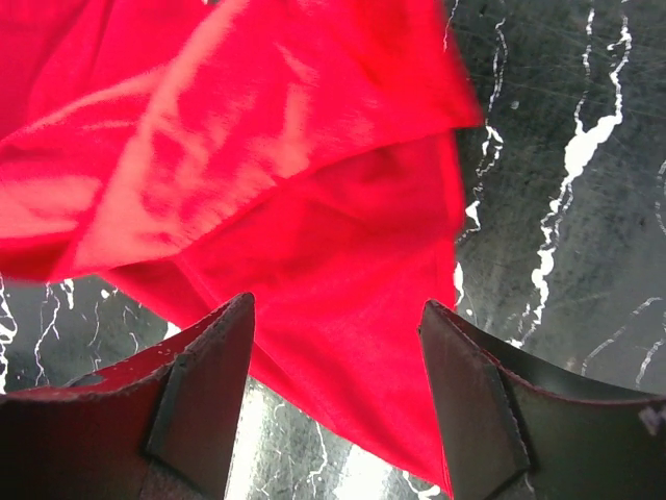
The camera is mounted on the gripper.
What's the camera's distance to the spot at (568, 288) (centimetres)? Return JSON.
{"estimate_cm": 18.9}
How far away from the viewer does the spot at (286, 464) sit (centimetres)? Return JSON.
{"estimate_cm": 26.8}
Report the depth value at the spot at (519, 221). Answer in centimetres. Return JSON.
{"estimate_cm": 18.7}
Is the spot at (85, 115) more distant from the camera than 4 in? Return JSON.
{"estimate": true}
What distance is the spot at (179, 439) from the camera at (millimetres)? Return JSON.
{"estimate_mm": 83}
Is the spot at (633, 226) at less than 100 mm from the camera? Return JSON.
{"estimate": false}
